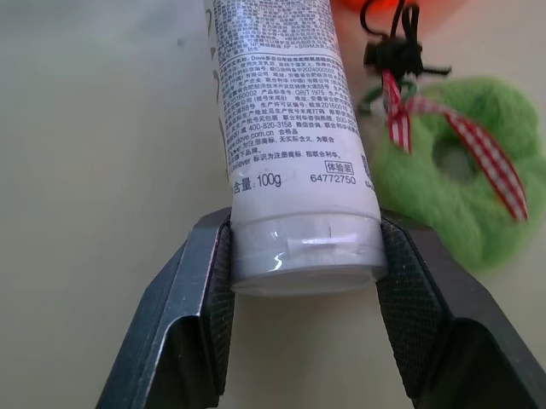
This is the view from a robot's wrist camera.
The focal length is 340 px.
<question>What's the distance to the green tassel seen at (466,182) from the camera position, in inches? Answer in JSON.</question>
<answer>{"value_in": 4.5}</answer>
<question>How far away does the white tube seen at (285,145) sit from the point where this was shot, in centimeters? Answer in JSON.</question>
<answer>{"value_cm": 8.3}</answer>
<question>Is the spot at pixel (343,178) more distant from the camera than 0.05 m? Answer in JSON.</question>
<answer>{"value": true}</answer>
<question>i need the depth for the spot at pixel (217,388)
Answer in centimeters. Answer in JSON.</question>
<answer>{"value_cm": 6.8}</answer>
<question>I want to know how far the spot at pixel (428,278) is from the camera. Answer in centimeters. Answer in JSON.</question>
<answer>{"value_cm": 6.3}</answer>
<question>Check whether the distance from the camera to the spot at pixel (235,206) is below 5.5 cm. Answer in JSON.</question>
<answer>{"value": false}</answer>
